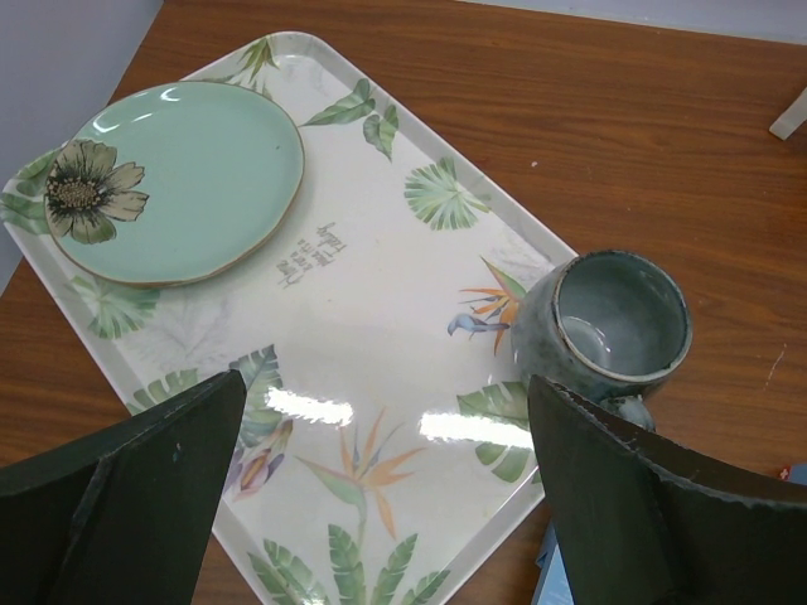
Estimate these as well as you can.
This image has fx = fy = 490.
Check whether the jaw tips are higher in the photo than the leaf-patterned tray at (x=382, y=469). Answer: yep
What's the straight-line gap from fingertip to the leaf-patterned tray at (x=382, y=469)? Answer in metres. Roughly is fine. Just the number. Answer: 0.18
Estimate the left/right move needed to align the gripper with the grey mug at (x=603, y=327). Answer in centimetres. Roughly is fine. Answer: 14 to the right
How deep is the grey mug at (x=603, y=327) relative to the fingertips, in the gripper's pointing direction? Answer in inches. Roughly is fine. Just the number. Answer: 5
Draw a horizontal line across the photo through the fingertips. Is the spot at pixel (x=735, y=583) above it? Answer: nope
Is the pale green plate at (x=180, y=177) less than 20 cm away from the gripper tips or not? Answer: nope
